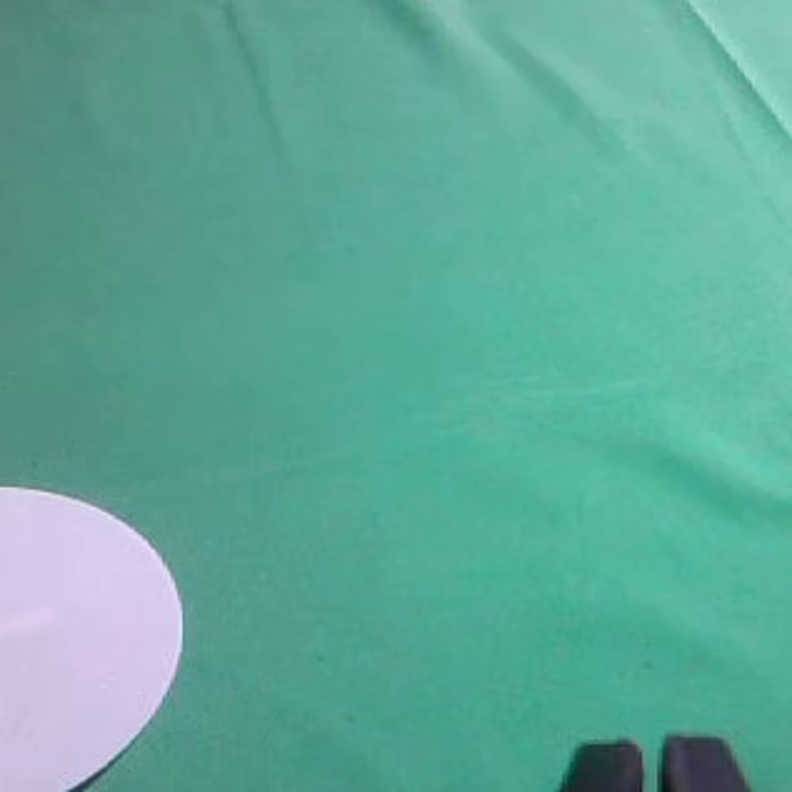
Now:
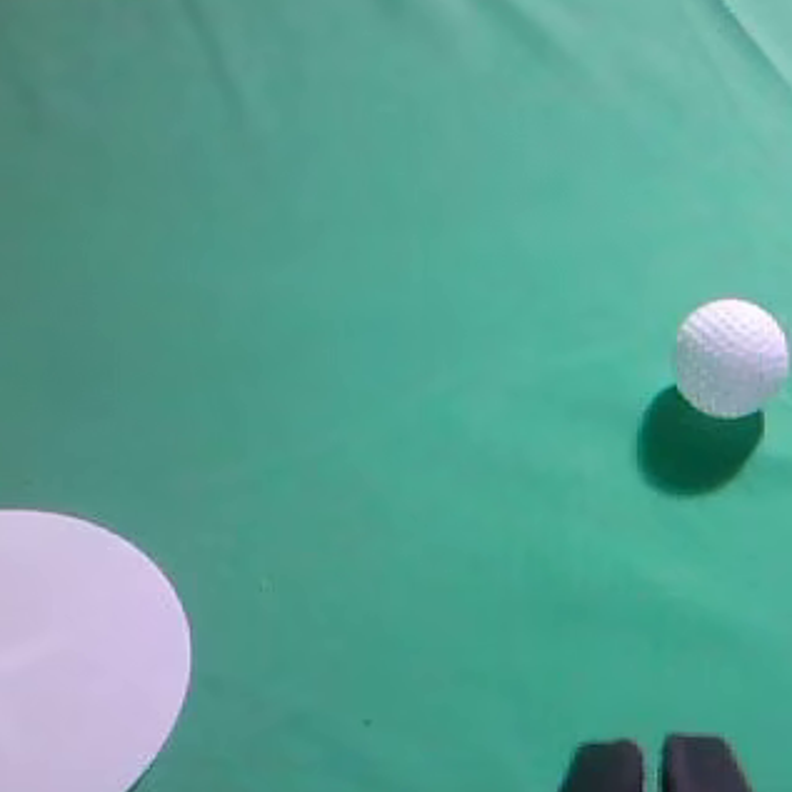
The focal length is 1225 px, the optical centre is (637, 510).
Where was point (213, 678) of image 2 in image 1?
[201, 664]
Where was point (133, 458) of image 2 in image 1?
[143, 451]
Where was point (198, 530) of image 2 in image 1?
[200, 523]
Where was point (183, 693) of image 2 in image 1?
[170, 675]
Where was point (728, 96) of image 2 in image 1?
[749, 167]
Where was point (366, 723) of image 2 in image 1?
[349, 719]
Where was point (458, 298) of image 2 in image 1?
[475, 328]
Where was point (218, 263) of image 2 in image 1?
[245, 278]
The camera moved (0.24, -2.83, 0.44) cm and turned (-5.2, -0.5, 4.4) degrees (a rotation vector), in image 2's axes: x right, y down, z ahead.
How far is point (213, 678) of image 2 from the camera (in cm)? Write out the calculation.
Same point in image 1: (201, 664)
Lens distortion: small
Without the rotation = (201, 664) rotated by (5.2, 0.5, -4.4) degrees = (225, 584)
Shift in y = 584 − 678 = -94 px
Pixels from centre = 584 − 510 = 74 px
Depth = (focal length × move down − pixels from centre × move ahead) ÷ shift = (1225 × (-2.83) − 74 × 0.44) ÷ (-94) = (-3466.75 − 32.56) ÷ (-94) = -3499.31 ÷ (-94) = 37.2 cm
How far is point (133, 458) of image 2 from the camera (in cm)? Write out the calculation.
Same point in image 1: (143, 451)
Lens distortion: small
Without the rotation = (143, 451) rotated by (5.2, 0.5, -4.4) degrees = (145, 377)
Shift in y = 377 − 458 = -81 px
Pixels from centre = 377 − 510 = -133 px
Depth = (focal length × move down − pixels from centre × move ahead) ÷ shift = (1225 × (-2.83) − (-133) × 0.44) ÷ (-81) = (-3466.75 − (-58.52)) ÷ (-81) = -3408.23 ÷ (-81) = 42.1 cm
